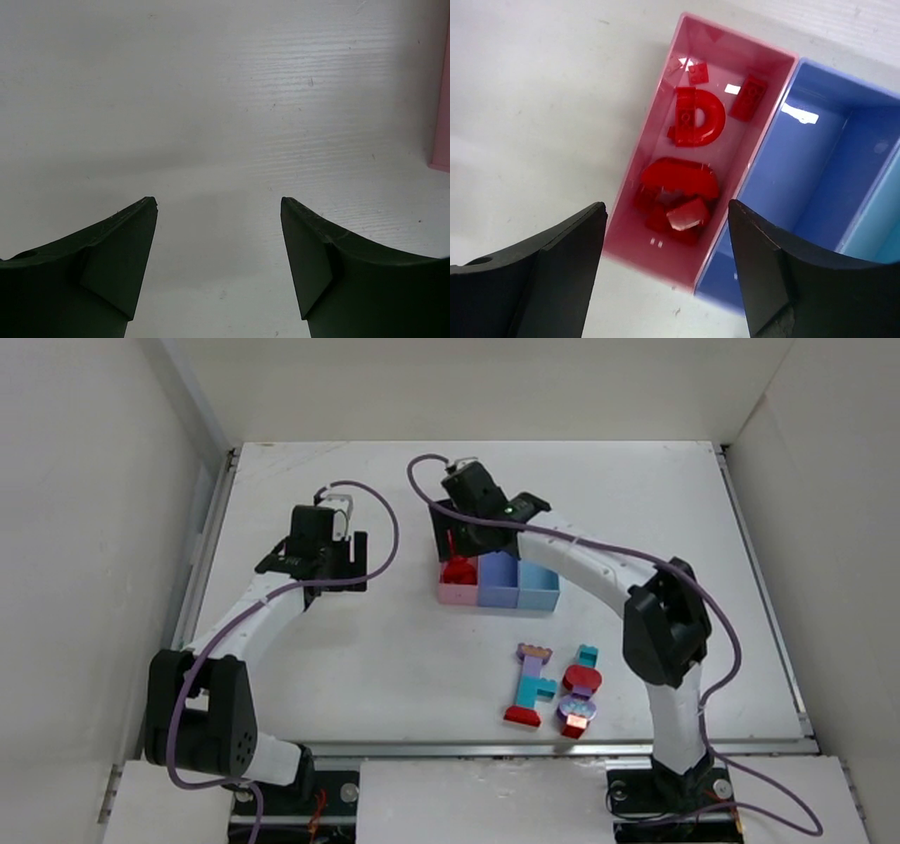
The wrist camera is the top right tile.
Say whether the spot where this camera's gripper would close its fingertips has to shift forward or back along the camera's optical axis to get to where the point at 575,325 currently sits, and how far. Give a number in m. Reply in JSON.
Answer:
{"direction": "back", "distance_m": 0.045}

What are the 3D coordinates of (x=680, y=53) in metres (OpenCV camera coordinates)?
(0.003, -0.082, 0.193)

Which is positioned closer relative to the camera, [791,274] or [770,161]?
[791,274]

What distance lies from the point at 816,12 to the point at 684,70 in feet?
0.37

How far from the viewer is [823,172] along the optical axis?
0.23 m

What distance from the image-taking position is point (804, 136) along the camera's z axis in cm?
23.1

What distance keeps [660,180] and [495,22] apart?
0.679 ft

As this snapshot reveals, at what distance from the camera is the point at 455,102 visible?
264 mm

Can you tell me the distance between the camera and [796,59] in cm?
15.8

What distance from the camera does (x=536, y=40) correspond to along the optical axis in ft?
0.80

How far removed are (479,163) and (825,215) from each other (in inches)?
12.46

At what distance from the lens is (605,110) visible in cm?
25.0

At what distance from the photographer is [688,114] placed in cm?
22.3

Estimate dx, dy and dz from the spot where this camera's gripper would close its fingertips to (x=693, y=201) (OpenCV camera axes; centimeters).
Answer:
(1.9, 0.5, 7.2)

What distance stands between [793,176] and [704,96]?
0.10 metres

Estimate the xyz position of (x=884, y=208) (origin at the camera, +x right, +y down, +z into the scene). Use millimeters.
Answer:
(177, 32, 233)

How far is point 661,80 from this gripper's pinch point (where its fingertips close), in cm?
7.7

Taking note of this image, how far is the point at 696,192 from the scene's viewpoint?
217 mm

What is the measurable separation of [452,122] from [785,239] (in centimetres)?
31.8

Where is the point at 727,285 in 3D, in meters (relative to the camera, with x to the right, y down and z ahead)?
(0.038, 0.086, 0.211)

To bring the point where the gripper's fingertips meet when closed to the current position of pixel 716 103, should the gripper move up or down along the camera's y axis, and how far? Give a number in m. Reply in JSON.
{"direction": "up", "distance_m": 0.074}

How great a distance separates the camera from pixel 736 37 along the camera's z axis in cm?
16.2

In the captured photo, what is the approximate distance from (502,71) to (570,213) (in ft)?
0.48

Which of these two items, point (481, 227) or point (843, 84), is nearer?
point (843, 84)

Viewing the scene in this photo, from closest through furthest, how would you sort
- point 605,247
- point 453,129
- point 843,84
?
point 843,84 < point 605,247 < point 453,129

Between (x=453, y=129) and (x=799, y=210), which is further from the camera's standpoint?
(x=453, y=129)

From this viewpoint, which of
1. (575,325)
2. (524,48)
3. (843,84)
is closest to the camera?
(575,325)
